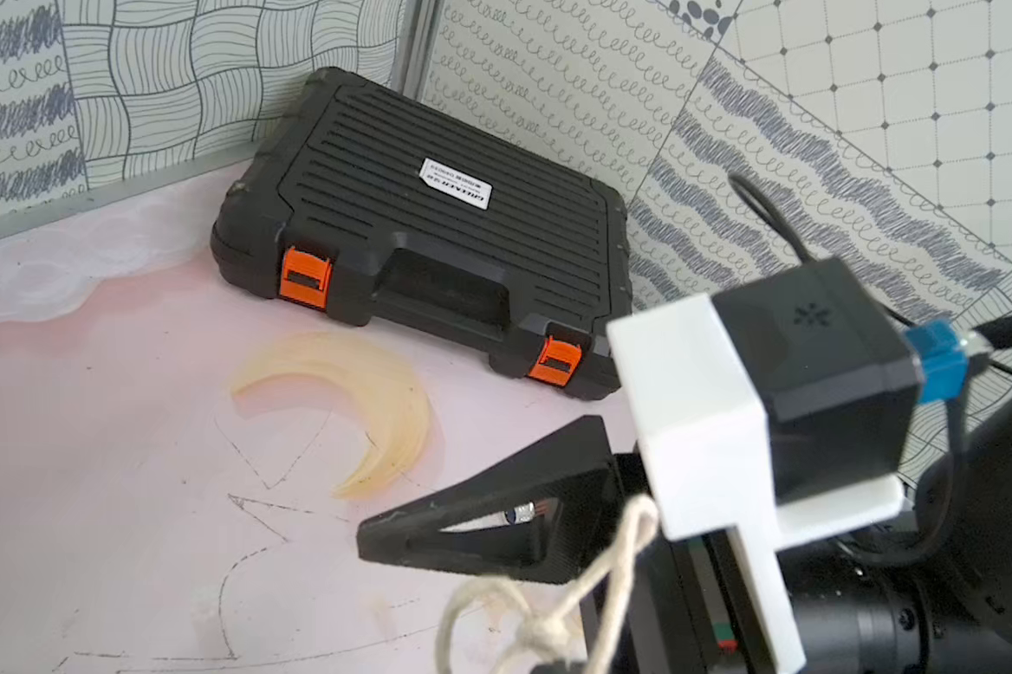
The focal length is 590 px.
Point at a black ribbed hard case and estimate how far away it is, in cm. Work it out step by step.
Pixel: (450, 221)
Opposite edges: (249, 166), (631, 288)
Apparent span = √((631 − 249)² + (288 − 166)²) = 401 px
Actual span ≈ 35.9 cm
Distance = focal length × actual span ÷ apparent span = 590 × 35.9 ÷ 401 = 52.8 cm
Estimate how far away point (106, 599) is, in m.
0.342
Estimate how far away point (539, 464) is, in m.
0.178
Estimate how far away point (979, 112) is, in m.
0.522
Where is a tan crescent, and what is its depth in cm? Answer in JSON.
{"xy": [368, 407], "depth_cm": 48.7}
